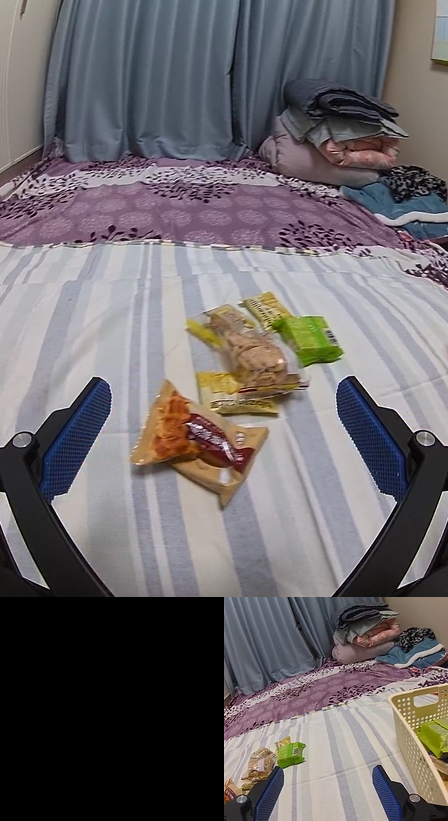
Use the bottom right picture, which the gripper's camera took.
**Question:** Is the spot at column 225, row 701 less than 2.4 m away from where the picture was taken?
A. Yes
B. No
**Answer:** A. Yes

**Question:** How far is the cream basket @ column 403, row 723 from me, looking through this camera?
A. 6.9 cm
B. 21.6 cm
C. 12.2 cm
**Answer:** B. 21.6 cm

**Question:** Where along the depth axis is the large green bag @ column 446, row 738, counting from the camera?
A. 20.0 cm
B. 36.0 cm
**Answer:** A. 20.0 cm

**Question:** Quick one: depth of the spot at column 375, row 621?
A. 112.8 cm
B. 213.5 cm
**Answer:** A. 112.8 cm

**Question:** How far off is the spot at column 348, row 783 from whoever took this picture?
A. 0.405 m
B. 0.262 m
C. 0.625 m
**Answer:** B. 0.262 m

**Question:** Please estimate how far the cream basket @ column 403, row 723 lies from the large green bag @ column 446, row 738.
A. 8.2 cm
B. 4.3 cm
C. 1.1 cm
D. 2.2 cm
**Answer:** A. 8.2 cm

